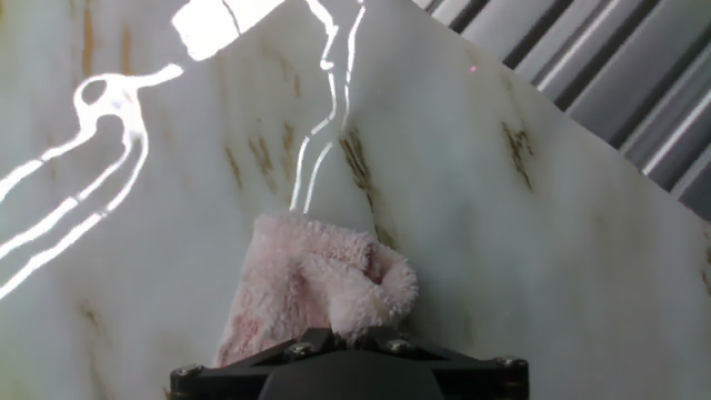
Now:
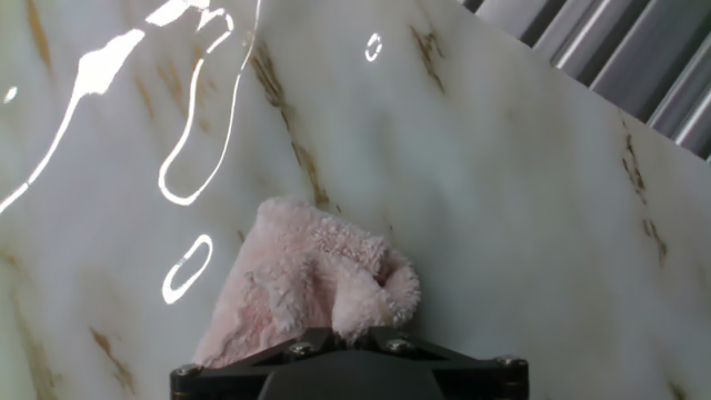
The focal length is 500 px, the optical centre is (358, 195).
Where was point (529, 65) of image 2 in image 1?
[617, 170]
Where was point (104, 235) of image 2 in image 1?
[185, 300]
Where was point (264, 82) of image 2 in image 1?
[353, 164]
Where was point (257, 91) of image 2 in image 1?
[344, 172]
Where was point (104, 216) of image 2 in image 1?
[187, 282]
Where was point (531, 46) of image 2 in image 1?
[619, 150]
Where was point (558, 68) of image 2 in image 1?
[644, 174]
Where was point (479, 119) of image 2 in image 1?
[564, 221]
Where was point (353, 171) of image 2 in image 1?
[434, 261]
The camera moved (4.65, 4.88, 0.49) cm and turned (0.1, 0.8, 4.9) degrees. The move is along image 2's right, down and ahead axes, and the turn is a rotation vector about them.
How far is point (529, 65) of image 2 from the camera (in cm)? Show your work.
In image 1: (617, 170)
Lens distortion: small
Corrected for the turn = (617, 170) rotated by (-0.1, -0.8, -4.9) degrees = (605, 149)
Parallax in y = 149 - 65 = 84 px
Pixels from centre = 149 - 195 = -46 px
Depth = (focal length * move down - pixels from centre * move ahead) / parallax = (500 * 4.88 - (-46) * 0.49) / 84 = (2440 - (-22.54)) / 84 = 2462.54 / 84 = 29.3 cm
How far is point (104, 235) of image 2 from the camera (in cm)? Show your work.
In image 1: (185, 300)
Lens distortion: small
Corrected for the turn = (185, 300) rotated by (-0.1, -0.8, -4.9) degrees = (187, 316)
Parallax in x = 187 - 104 = 83 px
Pixels from centre = 187 - 358 = -171 px
Depth = (focal length * move right - pixels from centre * move ahead) / parallax = (500 * 4.65 - (-171) * 0.49) / 83 = (2325 - (-83.79)) / 83 = 2408.79 / 83 = 29.0 cm
